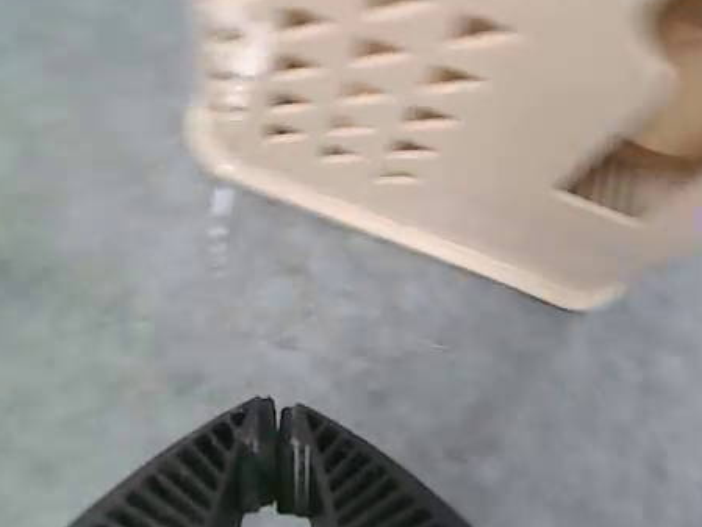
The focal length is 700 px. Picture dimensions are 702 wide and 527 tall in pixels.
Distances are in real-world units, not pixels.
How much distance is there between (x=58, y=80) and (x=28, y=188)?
0.04 m

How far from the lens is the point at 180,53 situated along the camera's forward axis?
232 millimetres

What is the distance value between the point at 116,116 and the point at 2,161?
36 mm

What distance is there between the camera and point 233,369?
7.93 inches

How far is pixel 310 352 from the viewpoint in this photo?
208mm

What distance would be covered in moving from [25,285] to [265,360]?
0.07m

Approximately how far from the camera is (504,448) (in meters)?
0.21

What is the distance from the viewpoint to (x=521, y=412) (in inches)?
8.45

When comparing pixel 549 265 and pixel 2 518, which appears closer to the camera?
pixel 2 518

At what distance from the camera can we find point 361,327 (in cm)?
21.3

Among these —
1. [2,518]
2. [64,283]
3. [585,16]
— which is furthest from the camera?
[64,283]

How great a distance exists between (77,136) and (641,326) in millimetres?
188

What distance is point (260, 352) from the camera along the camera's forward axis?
0.20 meters

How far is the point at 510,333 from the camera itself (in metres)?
0.22

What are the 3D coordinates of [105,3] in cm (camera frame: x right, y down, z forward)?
(-7.9, -8.4, 23.3)

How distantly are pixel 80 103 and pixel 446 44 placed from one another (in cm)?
13.1

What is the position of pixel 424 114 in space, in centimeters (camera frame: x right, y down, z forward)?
(1.6, -3.3, 16.0)

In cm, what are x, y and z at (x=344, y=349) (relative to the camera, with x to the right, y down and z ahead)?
(-0.2, 2.6, 21.0)

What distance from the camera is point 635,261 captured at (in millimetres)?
194

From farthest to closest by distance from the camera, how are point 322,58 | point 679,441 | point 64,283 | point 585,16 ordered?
point 679,441 > point 64,283 > point 322,58 > point 585,16

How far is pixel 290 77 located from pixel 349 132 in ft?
0.07

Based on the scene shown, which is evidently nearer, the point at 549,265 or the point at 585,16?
the point at 585,16
